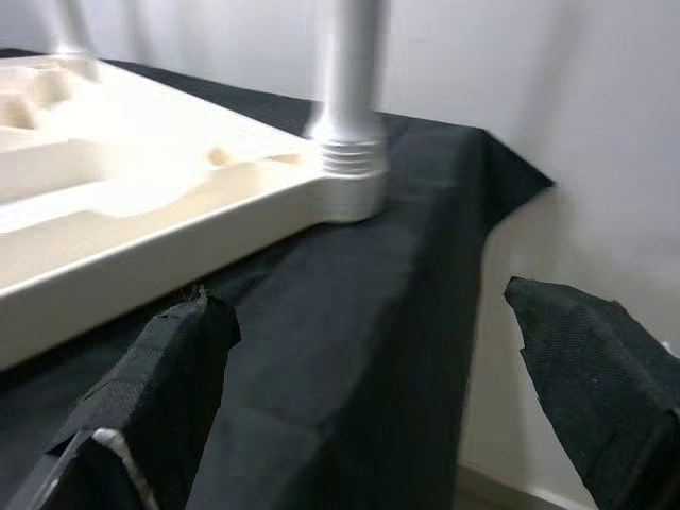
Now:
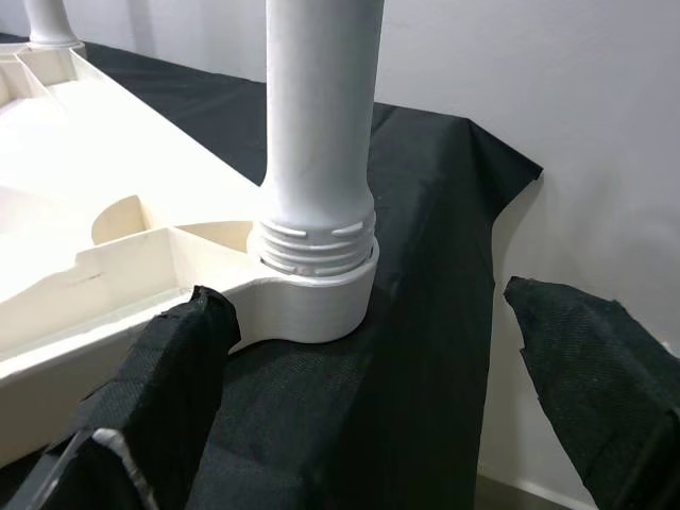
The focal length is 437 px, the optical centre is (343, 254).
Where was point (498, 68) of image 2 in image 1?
[511, 81]
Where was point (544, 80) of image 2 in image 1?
[554, 93]
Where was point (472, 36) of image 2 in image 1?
[486, 51]
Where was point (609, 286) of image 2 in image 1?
[617, 293]
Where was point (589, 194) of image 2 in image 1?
[597, 203]
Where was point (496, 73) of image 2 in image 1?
[508, 86]
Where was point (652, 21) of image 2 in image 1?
[658, 39]
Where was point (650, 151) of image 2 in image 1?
[657, 162]
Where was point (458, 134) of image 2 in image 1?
[471, 143]
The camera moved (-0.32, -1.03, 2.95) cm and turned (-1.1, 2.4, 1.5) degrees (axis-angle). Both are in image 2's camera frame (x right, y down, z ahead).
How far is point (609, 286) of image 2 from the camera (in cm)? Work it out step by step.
In image 1: (617, 293)
Lens distortion: small
With the camera's turn undone = (617, 293) rotated by (1.1, -2.4, -1.5) degrees = (593, 277)
Shift in x = 593 − 609 = -16 px
Pixels from centre = 593 − 343 = 250 px
Depth = (focal length × move right − pixels from centre × move ahead) / shift = (437 × (-0.32) − 250 × 2.95) / (-16) = (-139.84 − 737.5) / (-16) = -877.34 / (-16) = 54.8 cm
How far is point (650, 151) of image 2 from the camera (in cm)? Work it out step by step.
In image 1: (657, 162)
Lens distortion: small
With the camera's turn undone = (657, 162) rotated by (1.1, -2.4, -1.5) degrees = (629, 148)
Shift in x = 629 − 650 = -21 px
Pixels from centre = 629 − 343 = 286 px
Depth = (focal length × move right − pixels from centre × move ahead) / shift = (437 × (-0.32) − 286 × 2.95) / (-21) = (-139.84 − 843.7) / (-21) = -983.54 / (-21) = 46.8 cm
